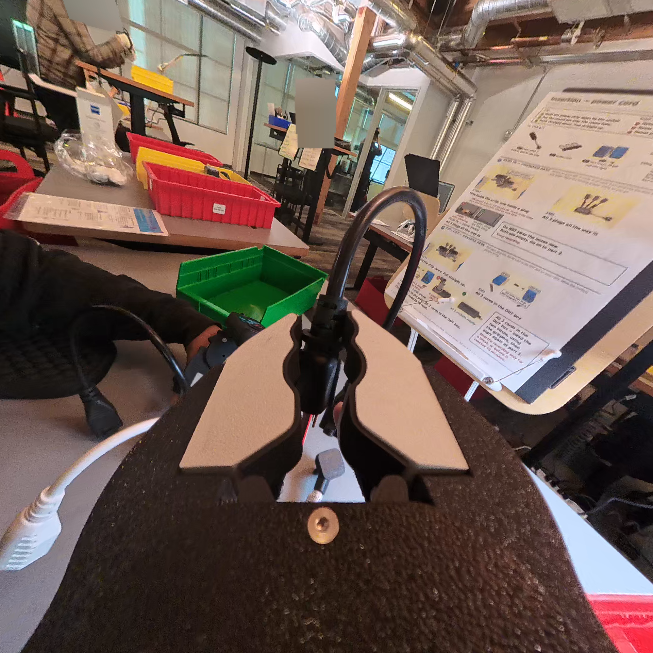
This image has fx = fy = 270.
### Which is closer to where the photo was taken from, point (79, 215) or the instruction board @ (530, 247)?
instruction board @ (530, 247)

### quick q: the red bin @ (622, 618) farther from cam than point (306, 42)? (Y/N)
N

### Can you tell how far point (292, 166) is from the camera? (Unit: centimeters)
385.7

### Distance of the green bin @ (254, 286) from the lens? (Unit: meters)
0.770

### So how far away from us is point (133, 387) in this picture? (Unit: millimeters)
403

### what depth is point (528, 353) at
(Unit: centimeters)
38.8

